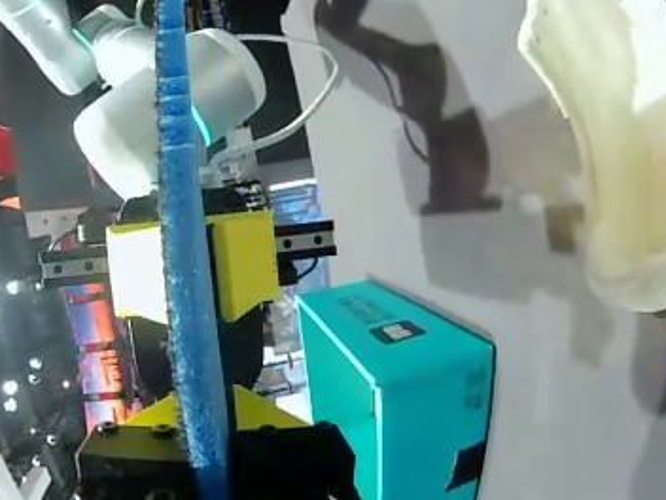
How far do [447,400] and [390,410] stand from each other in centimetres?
6.7

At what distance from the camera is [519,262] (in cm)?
34.9

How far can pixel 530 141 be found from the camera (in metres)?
0.30

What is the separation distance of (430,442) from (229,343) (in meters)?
0.30

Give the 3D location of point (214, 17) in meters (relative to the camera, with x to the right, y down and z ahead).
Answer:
(-0.654, -1.432, 2.089)

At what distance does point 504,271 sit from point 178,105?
363 millimetres

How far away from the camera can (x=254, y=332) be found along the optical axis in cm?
19.7

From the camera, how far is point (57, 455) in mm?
4561

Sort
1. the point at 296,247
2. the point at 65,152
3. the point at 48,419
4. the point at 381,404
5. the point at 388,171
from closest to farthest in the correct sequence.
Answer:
the point at 296,247 → the point at 381,404 → the point at 388,171 → the point at 65,152 → the point at 48,419

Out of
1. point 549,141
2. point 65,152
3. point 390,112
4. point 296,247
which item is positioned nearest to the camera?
point 296,247

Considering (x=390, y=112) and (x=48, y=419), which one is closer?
(x=390, y=112)

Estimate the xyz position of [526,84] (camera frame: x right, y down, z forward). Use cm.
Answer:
(16.8, -13.1, 28.5)

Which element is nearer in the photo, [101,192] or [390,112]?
[390,112]

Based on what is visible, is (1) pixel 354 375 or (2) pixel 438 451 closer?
(2) pixel 438 451

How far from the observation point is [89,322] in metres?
5.09

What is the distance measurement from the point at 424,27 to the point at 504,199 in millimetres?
206

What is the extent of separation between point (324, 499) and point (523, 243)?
0.33 meters

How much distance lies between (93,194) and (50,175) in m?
0.32

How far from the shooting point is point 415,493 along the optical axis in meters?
0.39

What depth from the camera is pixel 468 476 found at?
0.41 meters

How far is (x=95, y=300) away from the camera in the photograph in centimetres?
511.7

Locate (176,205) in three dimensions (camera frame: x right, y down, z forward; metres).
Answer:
(-0.029, -0.009, 0.072)

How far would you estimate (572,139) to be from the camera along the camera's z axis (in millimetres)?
257
